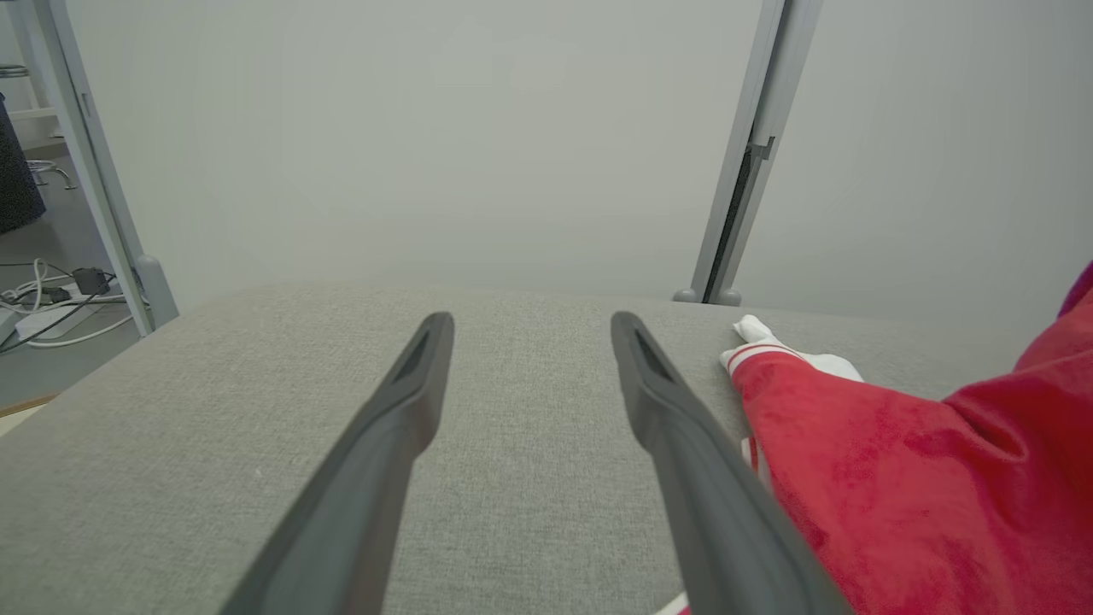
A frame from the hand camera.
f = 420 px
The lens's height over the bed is 19 cm.
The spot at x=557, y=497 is 0 cm above the bed.
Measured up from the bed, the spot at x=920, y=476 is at 3 cm.
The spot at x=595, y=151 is 10 cm above the bed.
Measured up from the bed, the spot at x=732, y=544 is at 14 cm.
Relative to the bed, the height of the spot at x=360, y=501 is 13 cm.
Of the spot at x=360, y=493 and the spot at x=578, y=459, the spot at x=578, y=459 is lower.
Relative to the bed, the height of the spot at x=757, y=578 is 14 cm.
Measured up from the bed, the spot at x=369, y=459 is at 14 cm.
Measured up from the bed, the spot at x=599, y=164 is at 8 cm.
